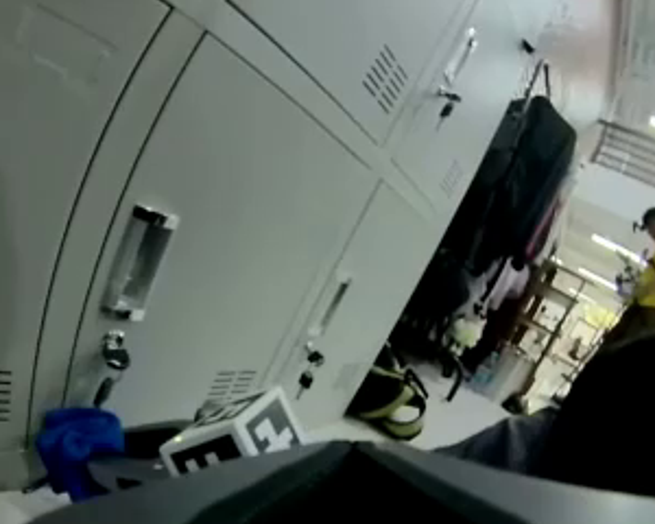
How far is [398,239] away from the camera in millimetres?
561

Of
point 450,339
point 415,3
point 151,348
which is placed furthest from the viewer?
point 450,339

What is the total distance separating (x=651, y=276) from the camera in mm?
1951

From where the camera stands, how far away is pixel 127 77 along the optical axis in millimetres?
206

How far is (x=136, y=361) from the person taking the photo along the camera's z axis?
303 millimetres

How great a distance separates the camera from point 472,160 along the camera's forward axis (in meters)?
0.646

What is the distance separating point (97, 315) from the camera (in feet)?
0.848

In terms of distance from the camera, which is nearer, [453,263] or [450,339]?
[453,263]

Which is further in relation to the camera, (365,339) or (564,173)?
(564,173)

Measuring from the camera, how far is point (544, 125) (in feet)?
4.197

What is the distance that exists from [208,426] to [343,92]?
0.347 meters

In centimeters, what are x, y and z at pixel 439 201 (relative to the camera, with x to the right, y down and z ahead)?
(21.7, -11.9, 61.7)

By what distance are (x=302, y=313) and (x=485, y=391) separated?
4.668ft

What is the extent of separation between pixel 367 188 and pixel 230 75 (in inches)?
9.48

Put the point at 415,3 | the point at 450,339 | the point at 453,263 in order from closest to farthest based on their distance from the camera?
the point at 415,3, the point at 453,263, the point at 450,339

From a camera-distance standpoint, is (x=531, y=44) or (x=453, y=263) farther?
(x=453, y=263)

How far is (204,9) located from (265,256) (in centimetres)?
24.5

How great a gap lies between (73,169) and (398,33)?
1.235 ft

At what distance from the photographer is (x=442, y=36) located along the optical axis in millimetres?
418

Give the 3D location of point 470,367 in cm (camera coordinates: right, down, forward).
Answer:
(72.2, 53.1, 152.0)

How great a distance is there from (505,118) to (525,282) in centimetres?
112.1

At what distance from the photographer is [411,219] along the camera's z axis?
56.7cm

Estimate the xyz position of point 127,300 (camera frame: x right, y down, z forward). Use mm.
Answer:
(-181, 32, 274)
